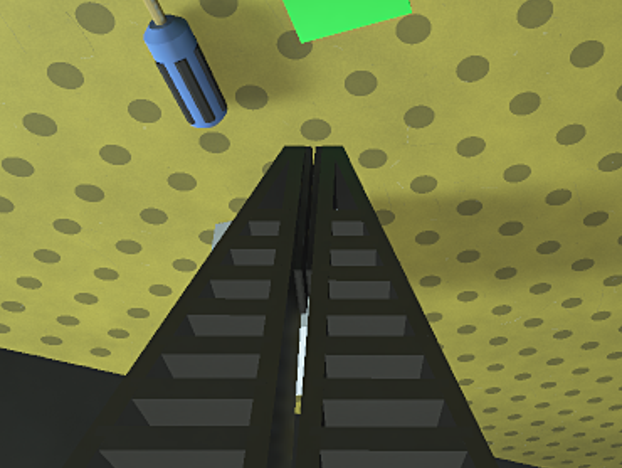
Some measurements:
<question>Is pixel column 542, row 351 nearer to the point the photo was taken from than the screwdriver @ column 165, row 27? Write 1 for yes and 0 for no.</question>
<answer>0</answer>
<question>In the actual world, the screwdriver @ column 165, row 27 is how far from pixel column 69, row 189, in cm?</question>
<answer>10.1 cm</answer>
<question>For this image, determine the depth of pixel column 41, row 320. Give it in cm.</question>
<answer>32.6 cm</answer>
